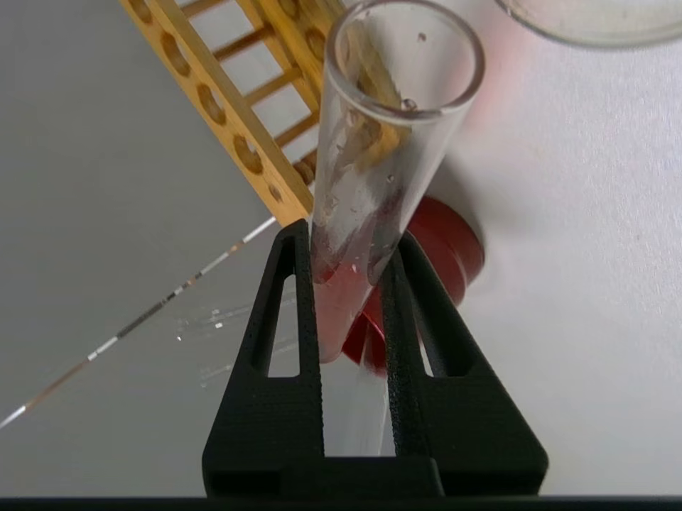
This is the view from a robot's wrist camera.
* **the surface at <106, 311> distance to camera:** 0.381 metres
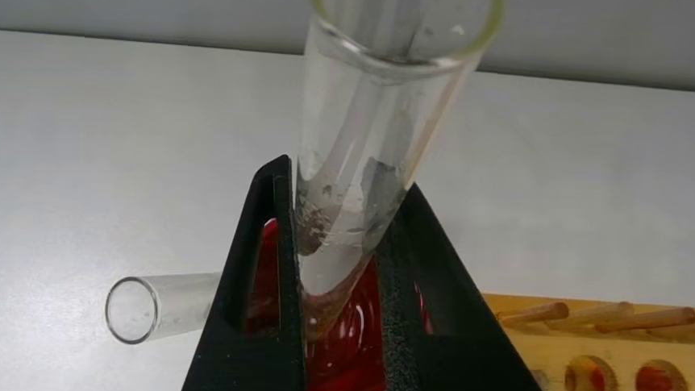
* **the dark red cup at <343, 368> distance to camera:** 0.230 metres
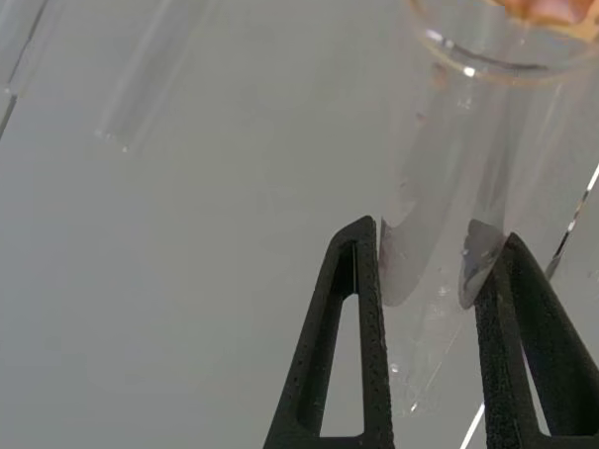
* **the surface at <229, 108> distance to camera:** 0.461 metres
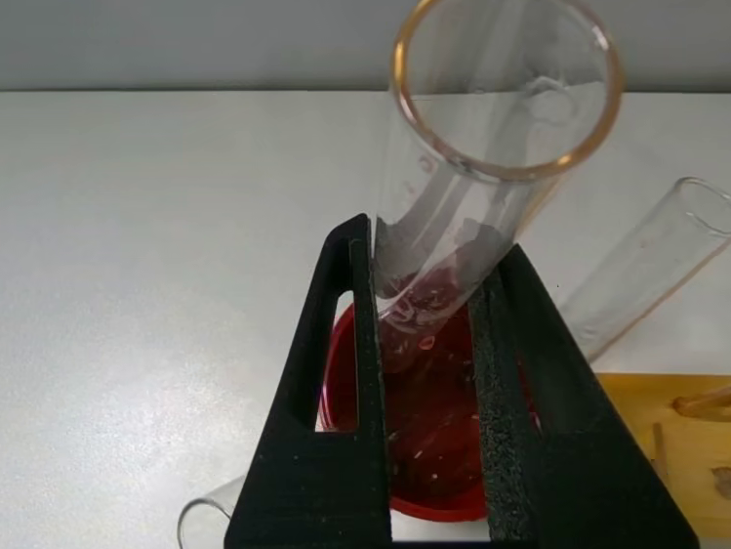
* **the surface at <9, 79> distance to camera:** 0.359 metres
